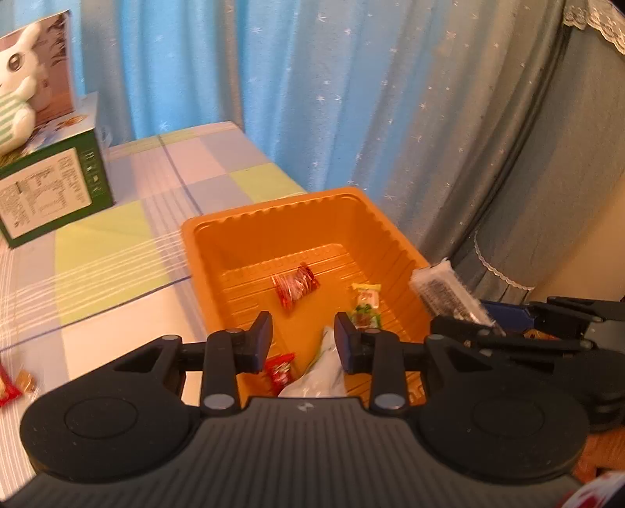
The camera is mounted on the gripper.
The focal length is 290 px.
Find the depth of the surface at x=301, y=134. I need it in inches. Approximately 30.0 in
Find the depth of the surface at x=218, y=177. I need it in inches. Approximately 17.7 in
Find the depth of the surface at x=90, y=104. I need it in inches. Approximately 14.2 in
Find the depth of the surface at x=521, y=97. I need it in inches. Approximately 28.9 in
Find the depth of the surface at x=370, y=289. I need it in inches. Approximately 12.4 in
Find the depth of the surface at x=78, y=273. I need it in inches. Approximately 11.1 in
